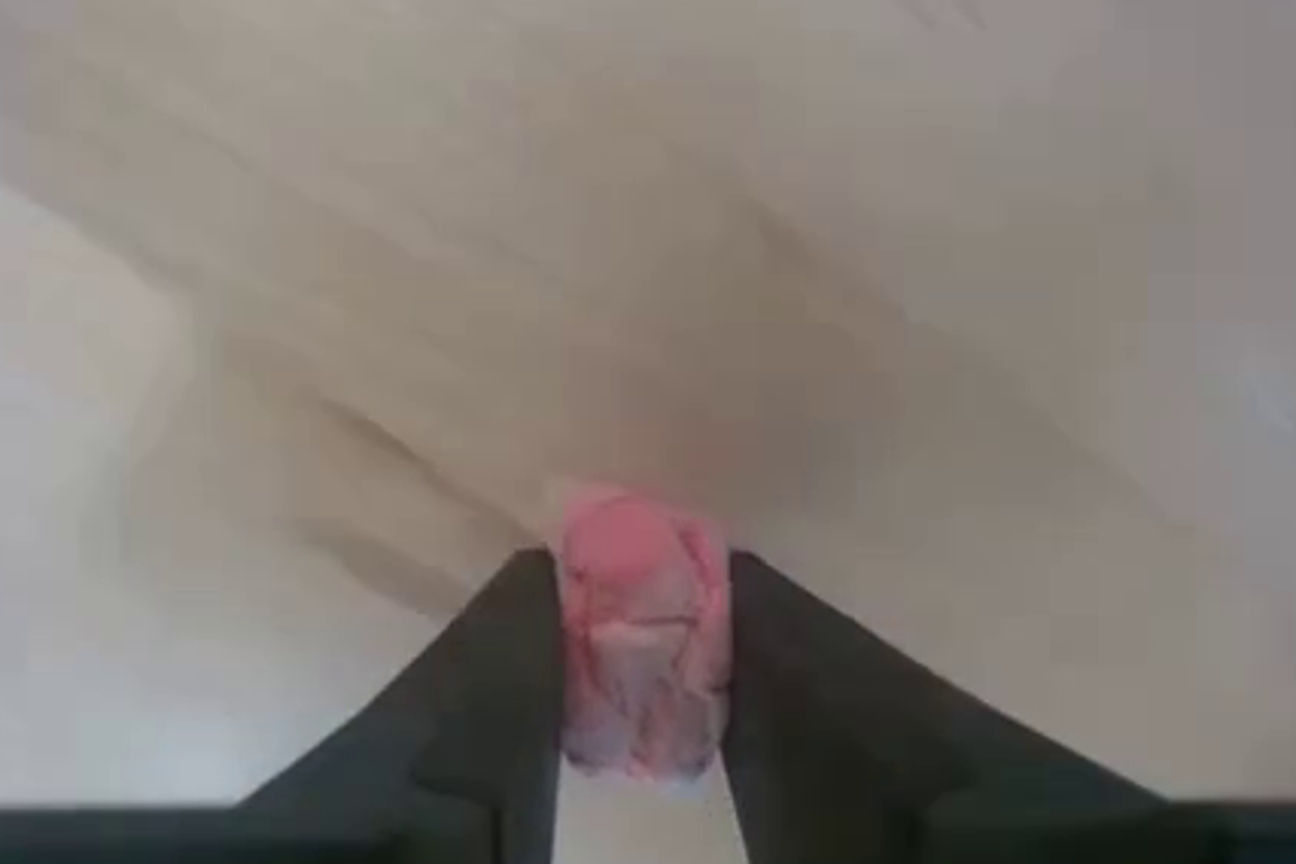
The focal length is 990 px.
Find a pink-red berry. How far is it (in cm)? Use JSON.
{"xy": [637, 658], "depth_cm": 10.4}
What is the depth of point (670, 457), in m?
0.124
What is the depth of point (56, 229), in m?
0.117
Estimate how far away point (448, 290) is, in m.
0.116
